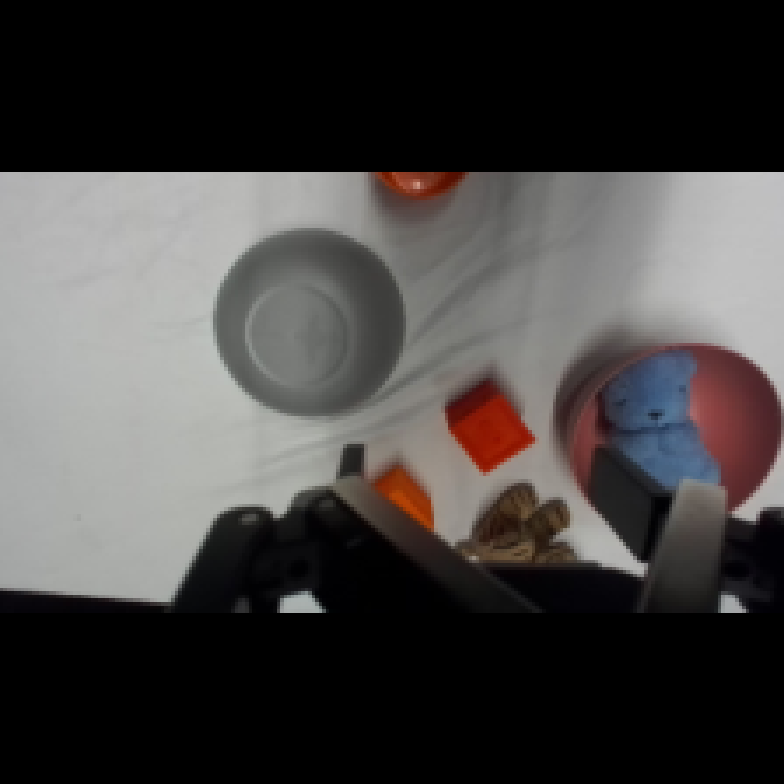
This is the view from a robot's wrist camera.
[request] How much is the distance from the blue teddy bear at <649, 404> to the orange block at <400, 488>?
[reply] Roughly 231 mm.
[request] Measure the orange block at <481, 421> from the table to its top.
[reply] Roughly 51 mm.
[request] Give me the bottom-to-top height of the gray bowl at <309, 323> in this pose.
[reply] Roughly 65 mm.
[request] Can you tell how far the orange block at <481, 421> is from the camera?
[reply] Roughly 379 mm.
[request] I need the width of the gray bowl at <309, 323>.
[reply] Roughly 159 mm.
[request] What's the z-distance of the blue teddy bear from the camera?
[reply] Roughly 365 mm.
